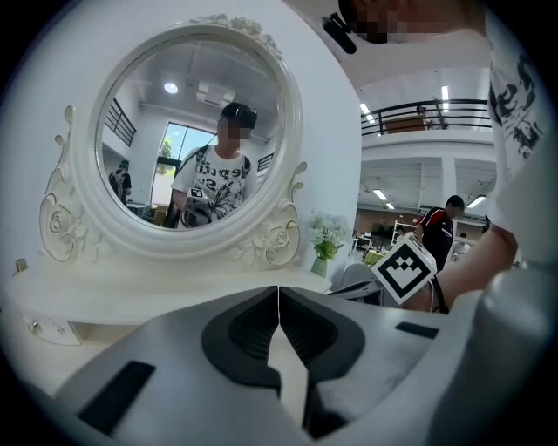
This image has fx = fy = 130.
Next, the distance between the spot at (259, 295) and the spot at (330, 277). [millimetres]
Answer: Roughly 735 millimetres.
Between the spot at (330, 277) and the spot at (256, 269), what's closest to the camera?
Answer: The closer one is the spot at (256, 269).
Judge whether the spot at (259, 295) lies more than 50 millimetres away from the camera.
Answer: yes
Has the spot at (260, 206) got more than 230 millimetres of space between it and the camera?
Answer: yes
